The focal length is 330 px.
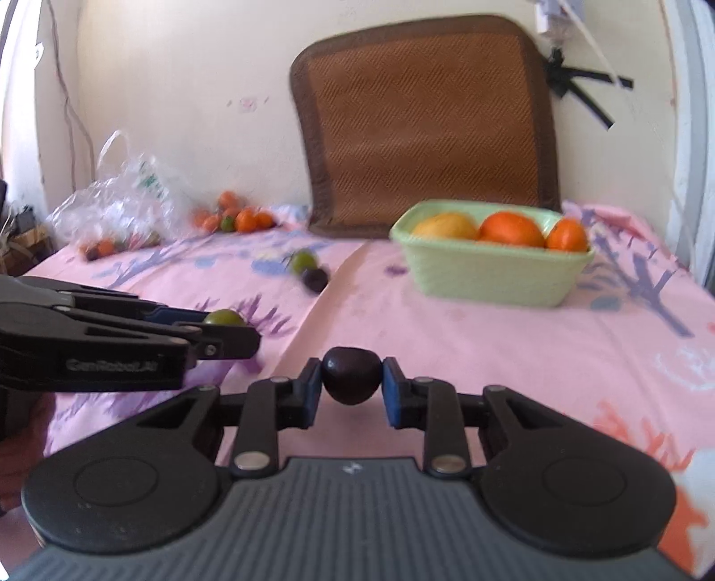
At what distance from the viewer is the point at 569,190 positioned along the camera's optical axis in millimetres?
422

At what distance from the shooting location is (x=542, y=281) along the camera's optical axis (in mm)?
226

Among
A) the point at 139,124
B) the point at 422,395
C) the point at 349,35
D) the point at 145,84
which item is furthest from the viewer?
the point at 139,124

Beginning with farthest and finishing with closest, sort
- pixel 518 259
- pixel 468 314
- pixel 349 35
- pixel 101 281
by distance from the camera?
pixel 349 35, pixel 101 281, pixel 468 314, pixel 518 259

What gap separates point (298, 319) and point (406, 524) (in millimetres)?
220

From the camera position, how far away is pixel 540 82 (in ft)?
1.154

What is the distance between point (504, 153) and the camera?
1.357ft

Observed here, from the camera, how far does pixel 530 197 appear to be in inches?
16.87

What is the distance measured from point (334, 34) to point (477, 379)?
518mm

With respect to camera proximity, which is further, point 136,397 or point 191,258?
point 191,258

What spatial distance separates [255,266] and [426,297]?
0.640ft

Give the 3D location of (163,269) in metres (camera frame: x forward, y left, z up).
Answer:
(0.375, 0.237, 0.023)

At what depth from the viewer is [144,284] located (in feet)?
1.104

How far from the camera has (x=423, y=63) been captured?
391 mm

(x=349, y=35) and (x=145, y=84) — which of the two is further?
(x=145, y=84)

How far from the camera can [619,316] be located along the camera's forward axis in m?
0.215

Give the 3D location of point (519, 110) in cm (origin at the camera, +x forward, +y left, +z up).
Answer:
(37.9, -24.0, 25.2)

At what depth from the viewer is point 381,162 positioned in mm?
479

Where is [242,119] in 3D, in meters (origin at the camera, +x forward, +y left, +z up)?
(0.520, 0.193, 0.300)

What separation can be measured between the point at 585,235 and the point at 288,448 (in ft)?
0.849

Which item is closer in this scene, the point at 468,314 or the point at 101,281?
the point at 468,314

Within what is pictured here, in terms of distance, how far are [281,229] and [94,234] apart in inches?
13.90

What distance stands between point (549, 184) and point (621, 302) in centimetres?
24.5
